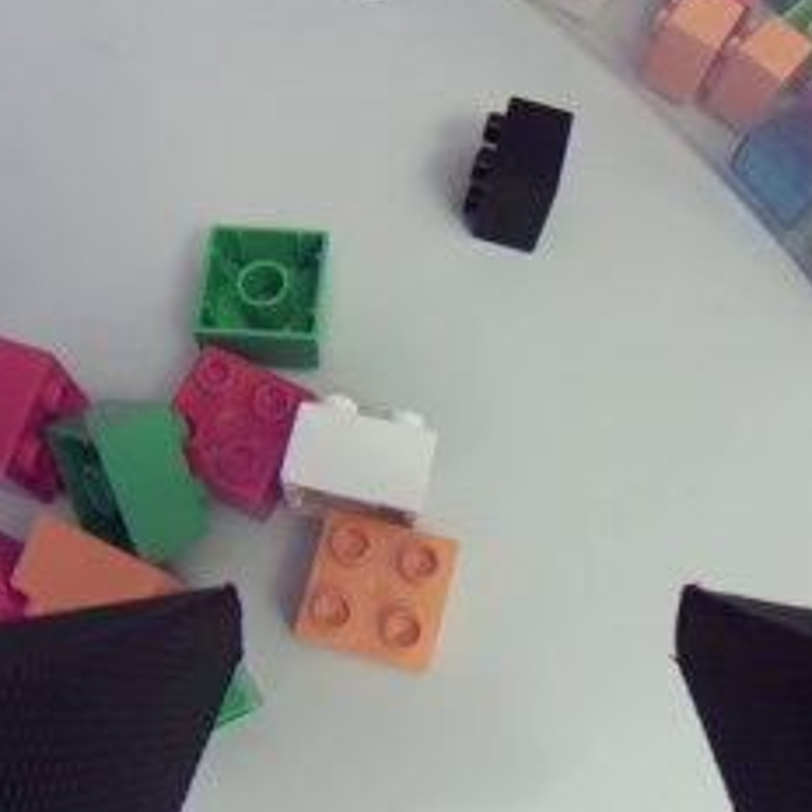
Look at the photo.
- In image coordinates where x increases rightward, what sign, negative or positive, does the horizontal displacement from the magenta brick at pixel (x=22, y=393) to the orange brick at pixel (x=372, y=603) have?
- positive
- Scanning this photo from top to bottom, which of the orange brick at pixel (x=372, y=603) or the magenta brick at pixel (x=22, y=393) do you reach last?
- the orange brick
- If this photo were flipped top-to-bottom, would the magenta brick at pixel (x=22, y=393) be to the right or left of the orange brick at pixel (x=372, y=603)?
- left
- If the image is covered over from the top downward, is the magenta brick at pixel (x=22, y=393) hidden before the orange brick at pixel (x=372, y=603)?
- yes
